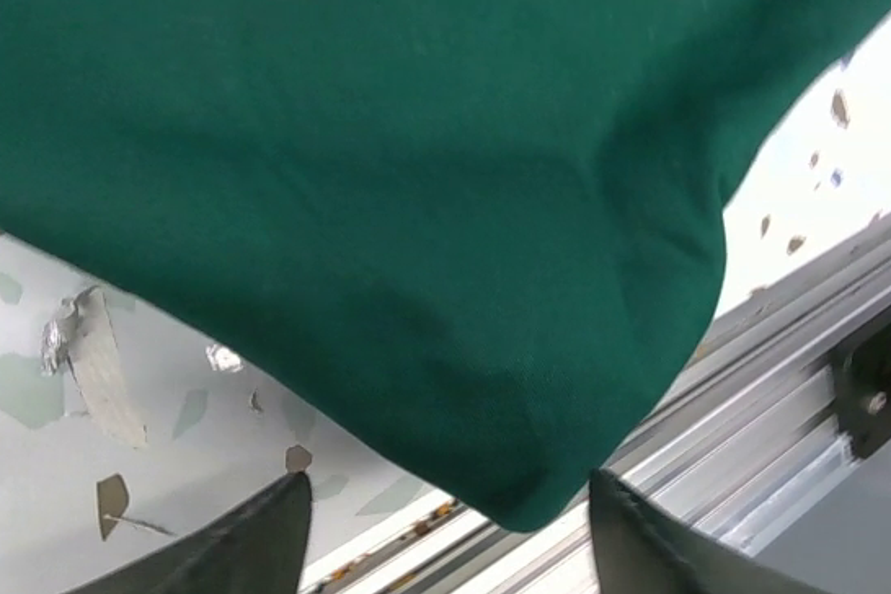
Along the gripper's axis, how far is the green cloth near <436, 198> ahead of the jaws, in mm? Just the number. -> 37
